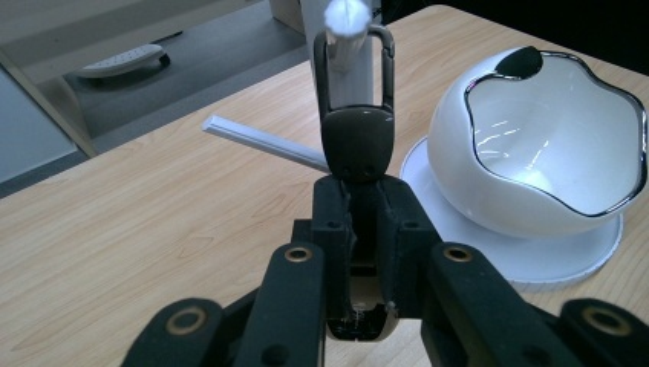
- What's the depth to the spot at (x=231, y=198)?
- 31.6 cm
- Give me the range from the camera to the spot at (x=363, y=104).
- 10.0 cm
- distance camera the spot at (x=632, y=141)
- 21.6 cm
- Of the two, the spot at (x=112, y=191) and the spot at (x=37, y=86), which one is farther back?
- the spot at (x=37, y=86)
